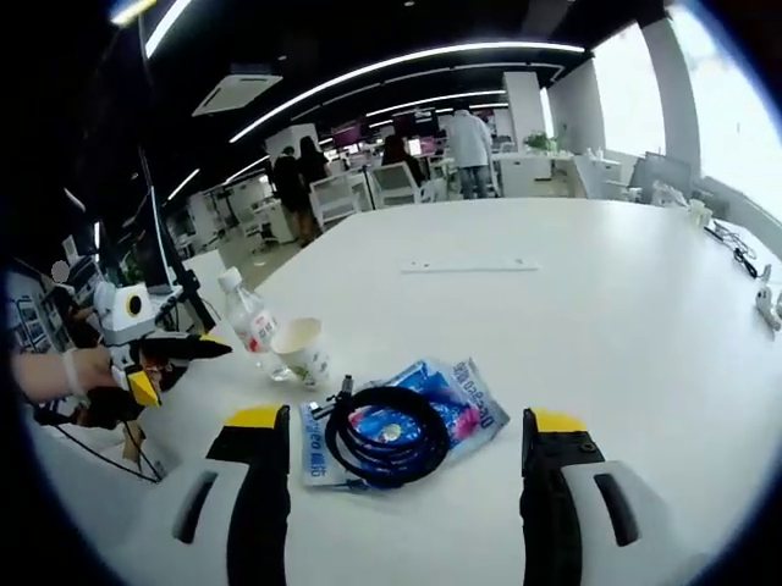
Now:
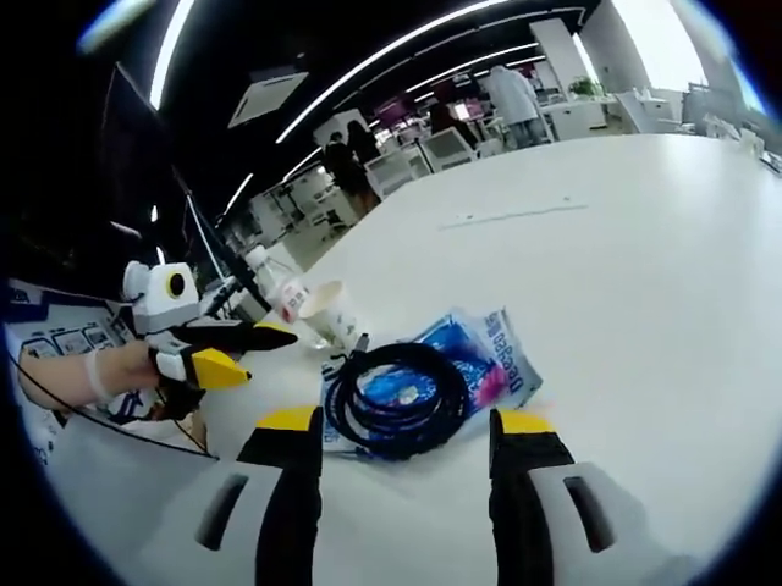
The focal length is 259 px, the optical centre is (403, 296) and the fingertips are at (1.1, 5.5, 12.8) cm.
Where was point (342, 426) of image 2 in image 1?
[337, 458]
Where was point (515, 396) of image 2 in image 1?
[486, 430]
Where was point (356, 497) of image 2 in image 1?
[350, 524]
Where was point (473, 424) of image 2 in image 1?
[453, 454]
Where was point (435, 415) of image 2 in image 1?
[421, 450]
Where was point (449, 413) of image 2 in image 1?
[432, 448]
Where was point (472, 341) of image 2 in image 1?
[450, 387]
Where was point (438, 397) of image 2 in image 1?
[422, 434]
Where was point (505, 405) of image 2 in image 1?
[479, 438]
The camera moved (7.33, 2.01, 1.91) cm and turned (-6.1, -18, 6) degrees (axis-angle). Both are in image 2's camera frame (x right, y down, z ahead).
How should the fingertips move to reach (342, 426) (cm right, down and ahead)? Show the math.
Match in image 1: (337, 458)
Lens distortion: large, but it has little effect on this depth
With the camera's turn undone = (337, 458) rotated by (6.1, 18, -6) degrees = (436, 421)
Disparity in x = 436 − 342 = 94 px
Pixels from centre = 436 − 403 = 33 px
Depth = (focal length × move right − pixels from centre × move ahead) ÷ disparity = (259 × 7.33 − 33 × 1.91) ÷ 94 = (1898.47 − 63.03) ÷ 94 = 1835.44 ÷ 94 = 19.5 cm
Right of the camera ≈ -5.2 cm
Down from the camera ≈ 11.0 cm
From the fingertips = (right, down, depth) − fingertips = (-5.2, 11.0, 19.5) − (1.1, 5.5, 12.8) = (-6.3, 5.5, 6.7) cm
Between the fingers? no
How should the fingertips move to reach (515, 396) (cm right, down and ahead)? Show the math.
Match in image 1: (486, 430)
Lens distortion: too large to triangulate
Estimated depth ≈ 17.3 cm
Right of the camera ≈ 8.5 cm
Down from the camera ≈ 7.5 cm
From the fingertips = (right, down, depth) − fingertips = (8.5, 7.5, 17.3) − (1.1, 5.5, 12.8) = (7.4, 2.0, 4.5) cm
Between the fingers? no
